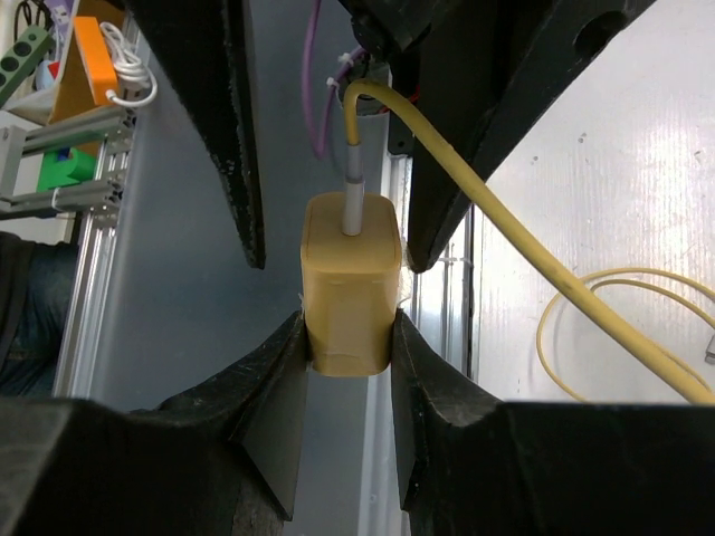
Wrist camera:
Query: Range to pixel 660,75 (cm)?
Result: Roughly 35.7 cm.
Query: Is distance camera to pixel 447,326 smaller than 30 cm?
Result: No.
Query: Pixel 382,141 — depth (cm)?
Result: Roughly 45.6 cm.
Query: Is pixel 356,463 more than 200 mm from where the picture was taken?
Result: Yes.
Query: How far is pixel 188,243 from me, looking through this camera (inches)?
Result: Roughly 21.9 in.
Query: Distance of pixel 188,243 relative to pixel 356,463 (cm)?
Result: Roughly 33.9 cm.
